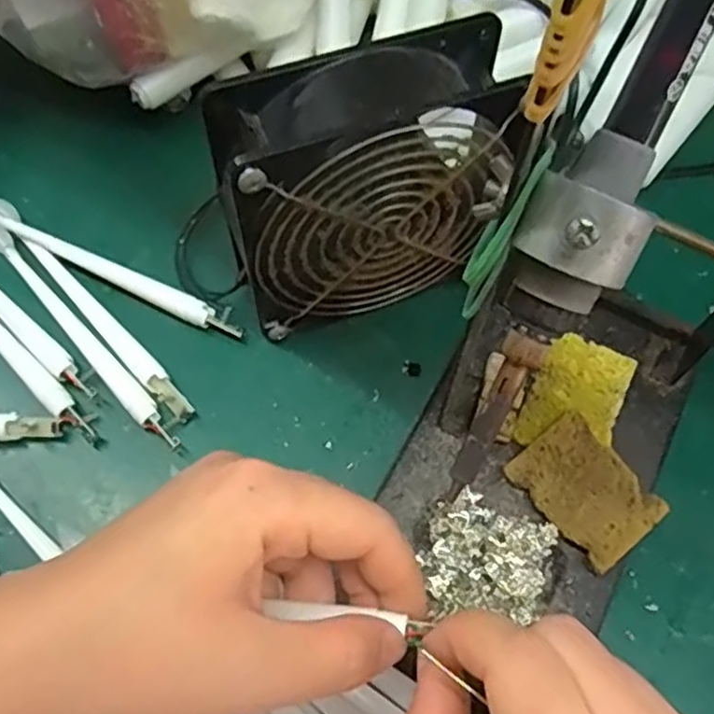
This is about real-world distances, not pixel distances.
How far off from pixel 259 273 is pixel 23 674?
163 mm

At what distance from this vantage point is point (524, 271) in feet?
0.63

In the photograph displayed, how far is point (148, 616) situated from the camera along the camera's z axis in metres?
0.17

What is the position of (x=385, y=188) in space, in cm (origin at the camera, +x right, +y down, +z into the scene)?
(1.1, -6.3, 26.3)

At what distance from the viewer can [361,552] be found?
20.4 cm

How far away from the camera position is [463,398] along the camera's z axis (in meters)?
0.31

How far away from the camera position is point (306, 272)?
29.1 cm

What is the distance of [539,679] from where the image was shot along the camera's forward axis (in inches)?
6.43

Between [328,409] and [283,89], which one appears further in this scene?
[328,409]

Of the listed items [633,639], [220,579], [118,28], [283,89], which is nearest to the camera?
[220,579]

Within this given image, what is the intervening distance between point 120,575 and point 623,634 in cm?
20.1

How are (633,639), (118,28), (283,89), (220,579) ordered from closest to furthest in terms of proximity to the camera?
(220,579)
(283,89)
(633,639)
(118,28)

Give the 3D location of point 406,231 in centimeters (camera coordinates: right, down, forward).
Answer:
(2.0, -5.2, 29.2)

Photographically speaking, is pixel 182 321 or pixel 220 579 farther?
pixel 182 321

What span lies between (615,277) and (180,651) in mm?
144

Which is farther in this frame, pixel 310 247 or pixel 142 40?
pixel 142 40

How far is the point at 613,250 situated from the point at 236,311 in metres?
0.20

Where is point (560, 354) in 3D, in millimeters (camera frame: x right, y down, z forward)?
(91, -1, 314)

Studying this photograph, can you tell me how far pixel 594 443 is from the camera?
0.949 ft

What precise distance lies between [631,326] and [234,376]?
0.19 m

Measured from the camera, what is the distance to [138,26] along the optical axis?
0.32 metres

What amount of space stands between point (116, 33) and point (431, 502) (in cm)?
25.1

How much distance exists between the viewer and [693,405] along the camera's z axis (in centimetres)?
31.7
